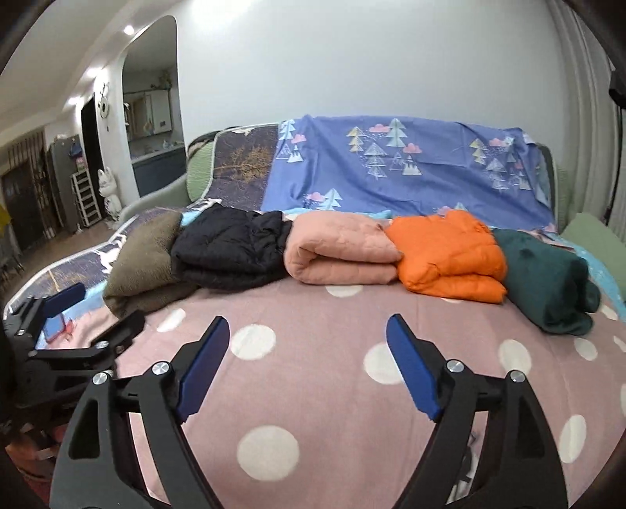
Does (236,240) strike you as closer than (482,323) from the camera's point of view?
No

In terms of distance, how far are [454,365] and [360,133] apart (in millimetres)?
1161

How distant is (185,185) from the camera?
145.1 cm

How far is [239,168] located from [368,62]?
946 millimetres

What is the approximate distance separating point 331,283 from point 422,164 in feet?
2.701

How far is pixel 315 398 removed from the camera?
25.8 centimetres

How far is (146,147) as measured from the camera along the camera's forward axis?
271.6 centimetres

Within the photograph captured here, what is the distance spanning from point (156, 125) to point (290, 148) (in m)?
3.232

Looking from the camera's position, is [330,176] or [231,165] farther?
[231,165]

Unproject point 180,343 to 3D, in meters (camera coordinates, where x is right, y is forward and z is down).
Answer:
(-0.220, 0.345, 0.149)

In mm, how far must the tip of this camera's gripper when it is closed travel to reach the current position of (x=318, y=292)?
310

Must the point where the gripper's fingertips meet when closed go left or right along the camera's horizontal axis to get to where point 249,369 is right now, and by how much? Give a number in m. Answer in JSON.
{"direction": "left", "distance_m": 0.085}

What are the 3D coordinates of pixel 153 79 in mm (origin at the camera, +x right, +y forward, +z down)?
(-2394, 2318, -2687)

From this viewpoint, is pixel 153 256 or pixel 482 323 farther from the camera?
pixel 153 256

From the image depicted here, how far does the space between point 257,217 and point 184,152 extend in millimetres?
3177

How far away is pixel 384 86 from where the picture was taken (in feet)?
3.204

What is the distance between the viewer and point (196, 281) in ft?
1.412

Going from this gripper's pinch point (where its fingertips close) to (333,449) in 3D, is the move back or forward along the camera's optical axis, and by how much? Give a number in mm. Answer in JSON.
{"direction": "forward", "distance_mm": 69}

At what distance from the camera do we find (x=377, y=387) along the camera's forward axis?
0.261m

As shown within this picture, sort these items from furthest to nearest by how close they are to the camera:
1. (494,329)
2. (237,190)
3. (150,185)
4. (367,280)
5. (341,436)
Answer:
(150,185) → (237,190) → (367,280) → (494,329) → (341,436)

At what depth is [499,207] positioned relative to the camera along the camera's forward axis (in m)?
0.823

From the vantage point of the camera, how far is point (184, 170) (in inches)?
116.56

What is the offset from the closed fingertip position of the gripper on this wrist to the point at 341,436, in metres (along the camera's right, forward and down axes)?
(0.033, 0.081, 0.163)

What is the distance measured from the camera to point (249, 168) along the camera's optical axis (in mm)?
1258

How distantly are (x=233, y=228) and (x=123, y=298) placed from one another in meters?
0.318

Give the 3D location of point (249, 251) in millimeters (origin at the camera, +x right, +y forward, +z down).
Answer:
(-119, 465, -9)

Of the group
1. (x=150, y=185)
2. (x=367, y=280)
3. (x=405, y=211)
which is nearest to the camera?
(x=367, y=280)
